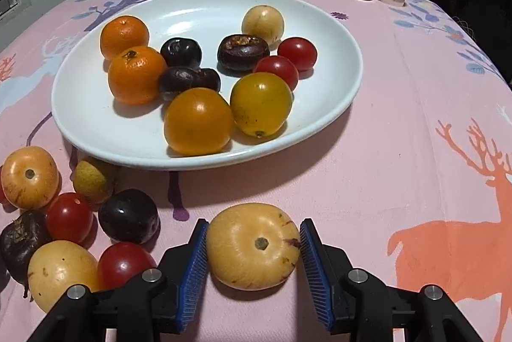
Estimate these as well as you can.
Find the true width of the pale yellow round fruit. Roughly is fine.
4 cm.
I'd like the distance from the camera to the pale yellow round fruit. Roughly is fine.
10 cm.
